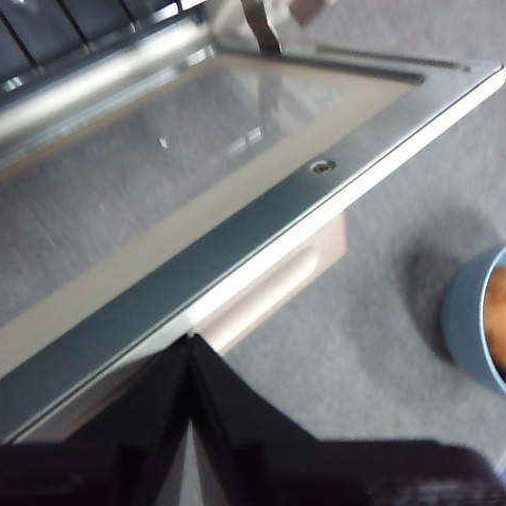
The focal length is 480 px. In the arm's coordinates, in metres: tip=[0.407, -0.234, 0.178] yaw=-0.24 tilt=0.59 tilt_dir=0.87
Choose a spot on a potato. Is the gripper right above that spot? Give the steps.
Potato: at (500, 322)
Going straight down, the gripper lands at: (110, 349)
Gap right in the picture ≈ 0.279 m
Gap up in the picture ≈ 0.015 m
Picture right, in the arm's axes = (cos(yaw), sin(yaw)) = (cos(-0.24), sin(-0.24)) = (0.971, -0.238)
Picture up, in the arm's axes = (-sin(yaw), cos(yaw)) = (0.238, 0.971)
Move = gap right * picture right + gap up * picture up = 0.279 * (0.971, -0.238) + 0.015 * (0.238, 0.971) = (0.274, -0.052) m
Goal = tip + move = (0.407, -0.234) + (0.274, -0.052) = (0.681, -0.286) m
Length of the move = sqrt(0.274^2 + (-0.052)^2) = 0.279 m
Lined up (within 0.02 m)? 0.279 >= 0.02, so no
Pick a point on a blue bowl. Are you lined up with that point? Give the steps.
Blue bowl: at (465, 294)
Going straight down, the gripper lands at: (110, 349)
Gap right in the picture ≈ 0.252 m
Gap up in the picture ≈ 0.035 m
Picture right, in the arm's axes = (cos(yaw), sin(yaw)) = (cos(-0.24), sin(-0.24)) = (0.971, -0.238)
Picture up, in the arm's axes = (-sin(yaw), cos(yaw)) = (0.238, 0.971)
Move = gap right * picture right + gap up * picture up = 0.252 * (0.971, -0.238) + 0.035 * (0.238, 0.971) = (0.253, -0.026) m
Goal = tip + move = (0.407, -0.234) + (0.253, -0.026) = (0.660, -0.260) m
Length of the move = sqrt(0.253^2 + (-0.026)^2) = 0.254 m
Lined up (within 0.02 m)? 0.254 >= 0.02, so no
